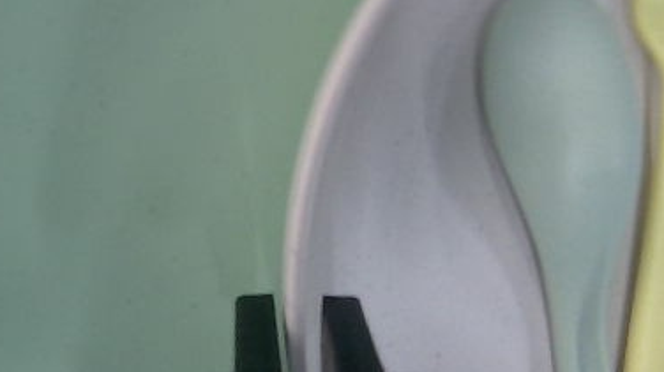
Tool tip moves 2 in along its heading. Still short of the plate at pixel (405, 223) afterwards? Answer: No
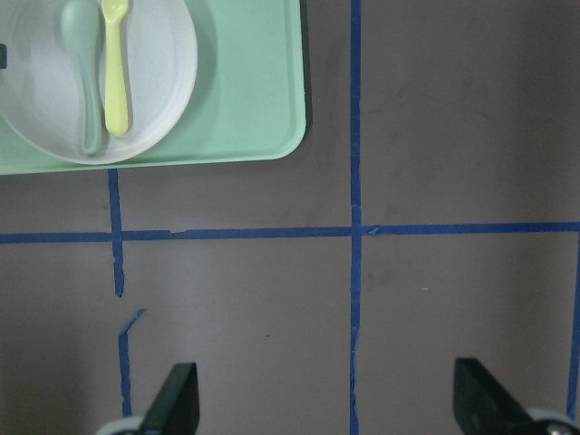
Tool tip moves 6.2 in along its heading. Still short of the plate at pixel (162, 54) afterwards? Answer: Yes
